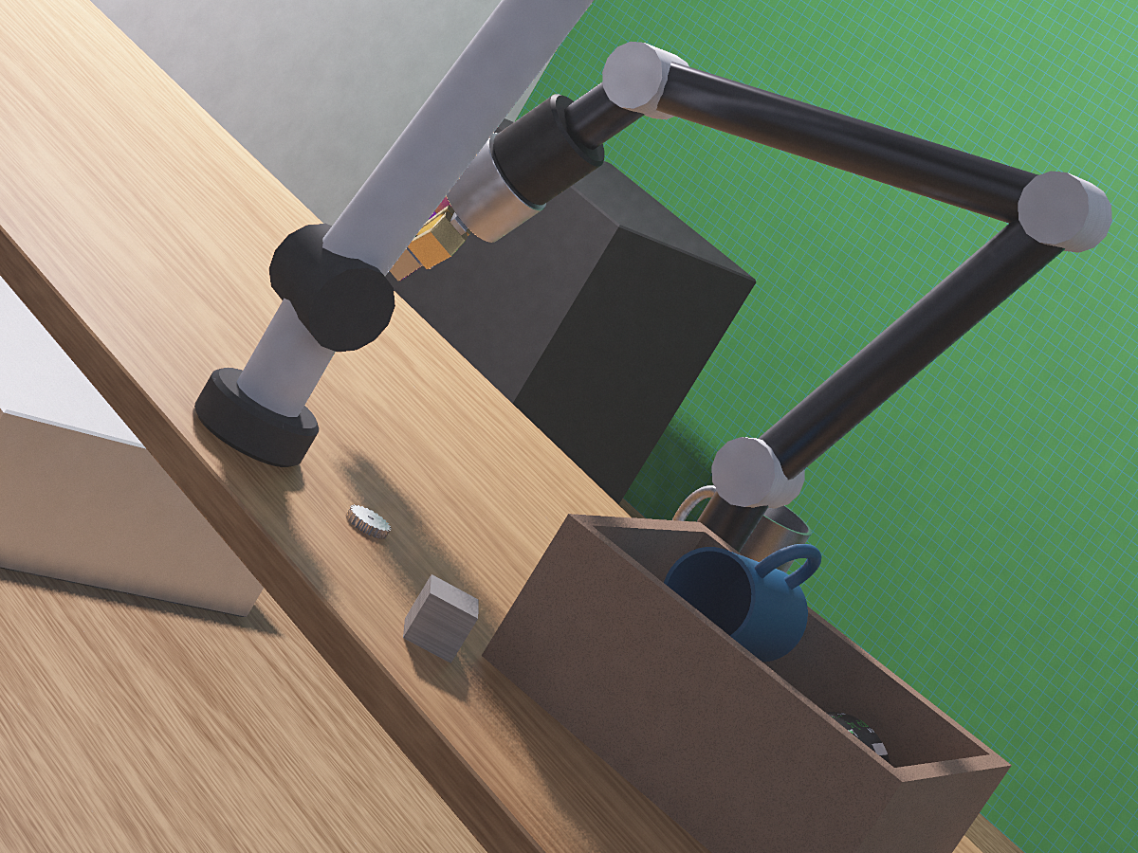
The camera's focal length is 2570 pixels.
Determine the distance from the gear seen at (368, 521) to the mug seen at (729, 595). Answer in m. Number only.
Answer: 0.27
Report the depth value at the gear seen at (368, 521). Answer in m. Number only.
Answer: 1.89
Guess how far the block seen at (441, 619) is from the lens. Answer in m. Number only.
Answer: 1.73
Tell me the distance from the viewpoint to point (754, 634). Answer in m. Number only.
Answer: 1.75
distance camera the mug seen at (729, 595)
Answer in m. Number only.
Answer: 1.85
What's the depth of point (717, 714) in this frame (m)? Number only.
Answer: 1.69
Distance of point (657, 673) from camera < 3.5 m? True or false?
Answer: True.
